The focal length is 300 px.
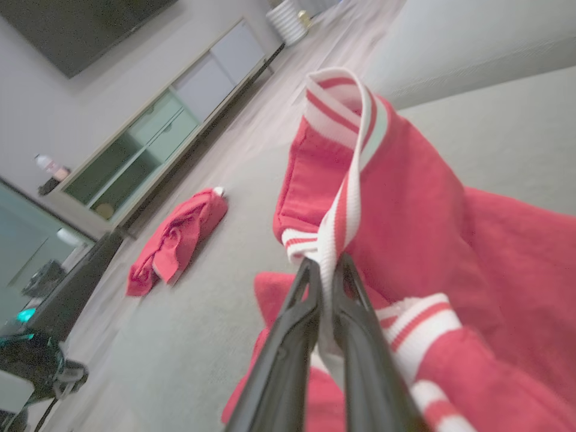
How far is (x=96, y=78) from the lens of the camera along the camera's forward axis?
2279 millimetres

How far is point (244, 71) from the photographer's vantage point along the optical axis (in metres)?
2.699

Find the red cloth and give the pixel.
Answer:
(480, 270)

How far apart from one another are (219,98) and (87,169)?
1.099 meters

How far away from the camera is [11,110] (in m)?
1.963

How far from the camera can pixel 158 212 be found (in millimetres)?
2181

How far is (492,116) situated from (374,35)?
6.640ft

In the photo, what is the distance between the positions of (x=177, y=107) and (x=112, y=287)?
1.328 metres

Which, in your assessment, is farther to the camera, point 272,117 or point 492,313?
point 272,117

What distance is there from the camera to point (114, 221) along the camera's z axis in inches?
80.14

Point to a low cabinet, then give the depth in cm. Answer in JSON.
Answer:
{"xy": [161, 138], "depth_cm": 222.2}

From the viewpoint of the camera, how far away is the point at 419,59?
0.521 metres

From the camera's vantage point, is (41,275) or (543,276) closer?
(543,276)

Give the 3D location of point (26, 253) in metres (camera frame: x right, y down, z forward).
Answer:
(-2.147, 0.313, 2.598)

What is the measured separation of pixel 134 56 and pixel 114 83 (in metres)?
0.286

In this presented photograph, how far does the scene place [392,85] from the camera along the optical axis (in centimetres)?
54.4

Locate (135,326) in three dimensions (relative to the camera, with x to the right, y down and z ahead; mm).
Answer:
(-238, 173, 476)

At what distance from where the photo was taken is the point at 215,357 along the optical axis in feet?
1.002

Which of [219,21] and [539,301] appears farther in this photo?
[219,21]
